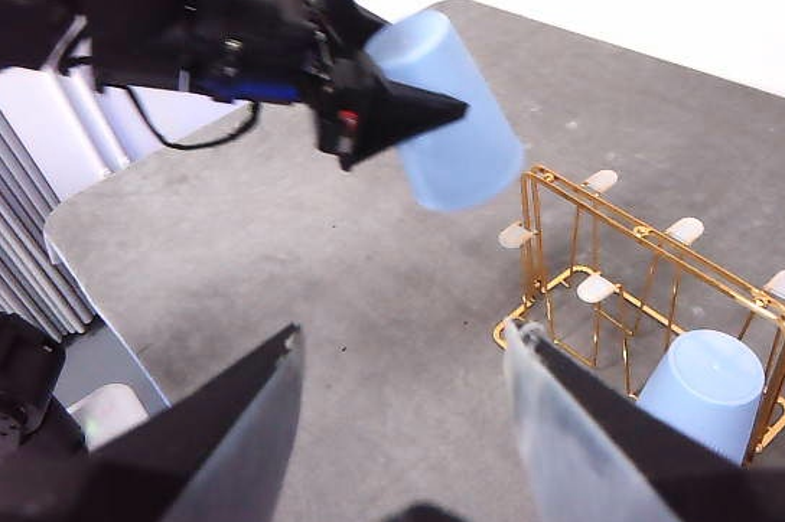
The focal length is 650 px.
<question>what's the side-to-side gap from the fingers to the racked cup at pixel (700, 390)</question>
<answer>Estimate: 17.1 cm to the right.</answer>
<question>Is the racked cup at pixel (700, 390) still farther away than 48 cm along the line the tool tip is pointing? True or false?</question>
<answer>False.</answer>
